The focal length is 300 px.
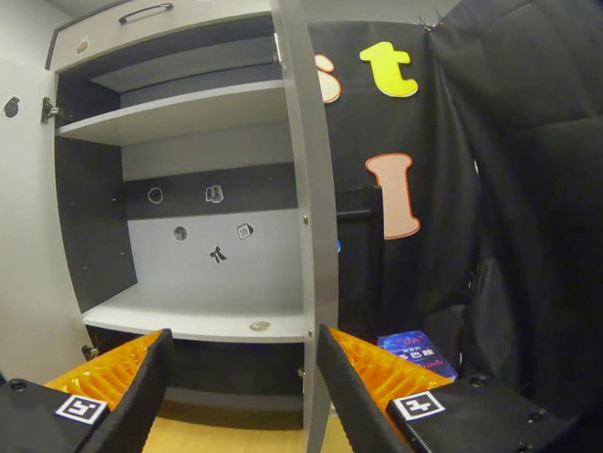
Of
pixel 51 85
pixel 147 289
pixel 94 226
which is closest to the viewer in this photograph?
pixel 51 85

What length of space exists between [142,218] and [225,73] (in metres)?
0.45

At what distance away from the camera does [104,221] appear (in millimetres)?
546

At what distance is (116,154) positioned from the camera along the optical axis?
0.58 meters

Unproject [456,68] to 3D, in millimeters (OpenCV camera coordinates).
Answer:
(629, -644, 853)

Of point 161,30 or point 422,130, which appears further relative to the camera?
point 422,130

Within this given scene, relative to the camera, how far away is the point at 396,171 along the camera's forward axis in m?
0.96

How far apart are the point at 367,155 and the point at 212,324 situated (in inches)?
29.71

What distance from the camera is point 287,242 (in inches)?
26.43

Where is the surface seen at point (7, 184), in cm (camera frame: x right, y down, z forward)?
(-43.8, -6.6, 27.2)

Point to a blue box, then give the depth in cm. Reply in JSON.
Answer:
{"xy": [418, 352], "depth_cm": 64.1}

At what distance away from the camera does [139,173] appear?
625 mm

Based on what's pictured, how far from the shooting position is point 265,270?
0.67m

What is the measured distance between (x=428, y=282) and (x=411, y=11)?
52.98 inches

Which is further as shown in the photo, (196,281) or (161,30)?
(196,281)

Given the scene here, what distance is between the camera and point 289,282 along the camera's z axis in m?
0.67

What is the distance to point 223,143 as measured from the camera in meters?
0.64

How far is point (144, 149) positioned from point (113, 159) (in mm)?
84
